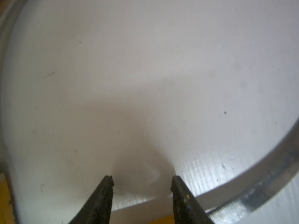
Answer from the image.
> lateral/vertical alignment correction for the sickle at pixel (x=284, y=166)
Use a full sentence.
To aim the arm at the sickle at pixel (x=284, y=166), jog it 10.4 cm right and 1.2 cm up.
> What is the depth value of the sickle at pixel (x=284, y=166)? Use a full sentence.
From where the picture was taken, the sickle at pixel (x=284, y=166) is about 9.2 cm away.
